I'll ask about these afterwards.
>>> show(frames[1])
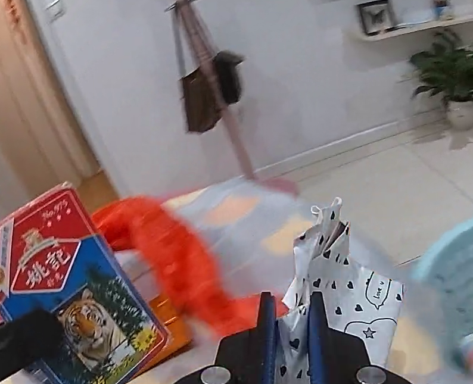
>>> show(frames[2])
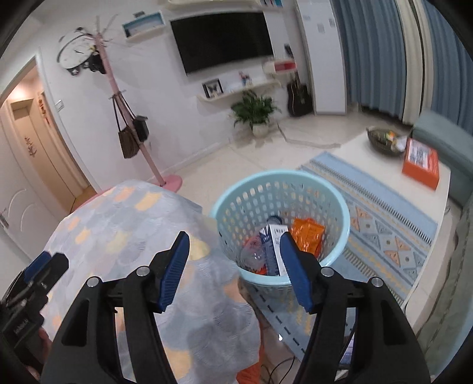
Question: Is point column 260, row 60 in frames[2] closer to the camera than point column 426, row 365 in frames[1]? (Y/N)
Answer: N

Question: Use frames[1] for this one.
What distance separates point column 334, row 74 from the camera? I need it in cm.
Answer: ~179 centimeters

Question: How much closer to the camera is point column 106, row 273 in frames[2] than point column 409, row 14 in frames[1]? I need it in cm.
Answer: 143 centimeters

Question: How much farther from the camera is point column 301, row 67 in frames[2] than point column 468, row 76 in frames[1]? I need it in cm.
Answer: 49 centimeters

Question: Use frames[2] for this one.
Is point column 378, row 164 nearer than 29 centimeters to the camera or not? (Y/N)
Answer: N

